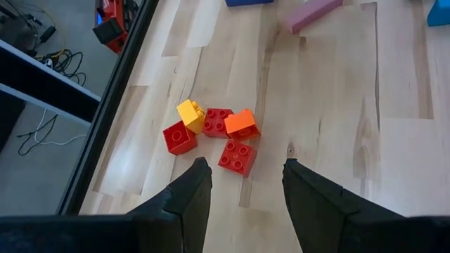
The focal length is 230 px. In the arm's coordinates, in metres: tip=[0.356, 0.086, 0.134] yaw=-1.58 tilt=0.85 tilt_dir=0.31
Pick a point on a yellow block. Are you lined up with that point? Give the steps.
Yellow block: pixel (191, 112)
Where the gripper would land, going straight down: (285, 204)
Gap right in the image ≈ -0.094 m
Gap up in the image ≈ 0.105 m
Image right, in the arm's axes = (cos(yaw), sin(yaw)) = (cos(-1.58), sin(-1.58)) = (-0.009, -1.000)
Image up, in the arm's axes = (-sin(yaw), cos(yaw)) = (1.000, -0.009)
Move = gap right * image right + gap up * image up = -0.094 * (-0.009, -1.000) + 0.105 * (1.000, -0.009) = (0.106, 0.093) m
Target = tip + move = (0.356, 0.086) + (0.106, 0.093) = (0.462, 0.179) m
Distance to move = sqrt(0.106^2 + 0.093^2) = 0.141 m
Lined up (within 0.02 m)? 0.141 >= 0.02, so no
